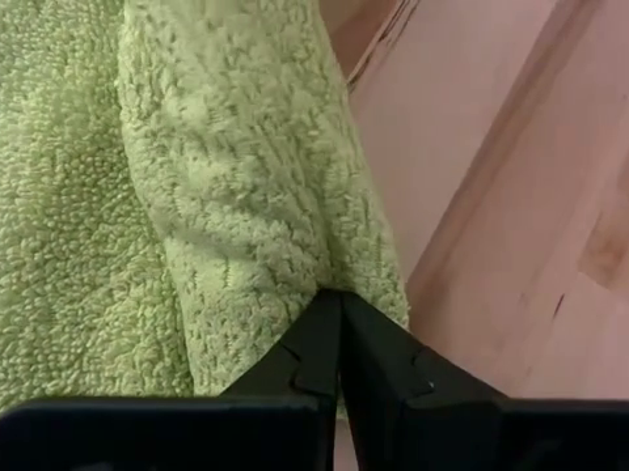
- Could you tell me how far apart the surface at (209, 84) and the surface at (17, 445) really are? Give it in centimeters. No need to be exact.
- 8 centimetres
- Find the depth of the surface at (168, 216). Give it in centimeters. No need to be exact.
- 10 centimetres
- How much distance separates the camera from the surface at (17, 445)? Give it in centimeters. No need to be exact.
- 3 centimetres
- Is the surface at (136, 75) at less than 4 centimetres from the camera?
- no
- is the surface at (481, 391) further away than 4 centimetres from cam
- yes
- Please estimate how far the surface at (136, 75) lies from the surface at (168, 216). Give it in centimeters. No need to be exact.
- 3 centimetres
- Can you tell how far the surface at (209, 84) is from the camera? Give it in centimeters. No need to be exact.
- 9 centimetres
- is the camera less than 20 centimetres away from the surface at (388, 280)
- yes
